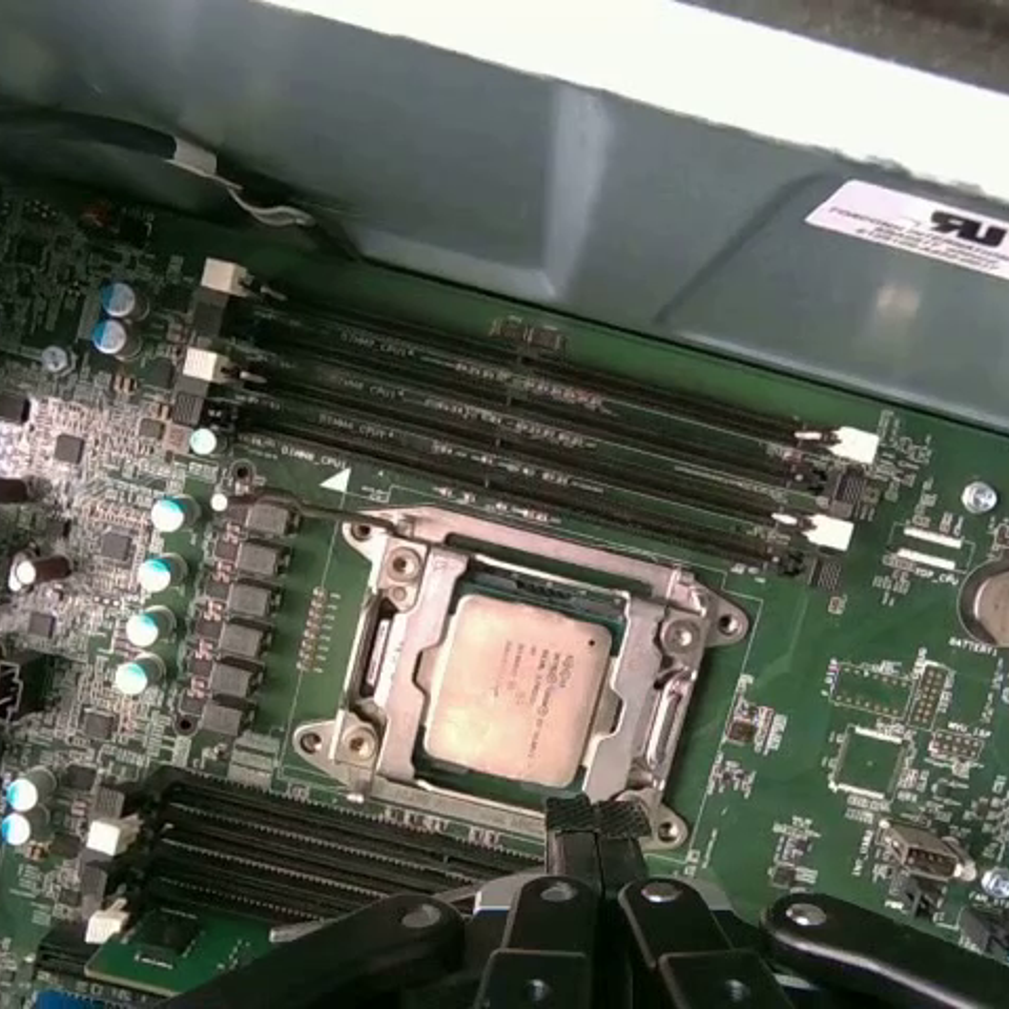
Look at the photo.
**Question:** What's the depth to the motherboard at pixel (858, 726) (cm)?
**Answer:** The motherboard at pixel (858, 726) sits about 21.1 cm away.

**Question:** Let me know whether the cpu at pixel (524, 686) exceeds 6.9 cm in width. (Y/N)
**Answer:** N

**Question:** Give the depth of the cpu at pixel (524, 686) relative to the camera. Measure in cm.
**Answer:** 20.1 cm.

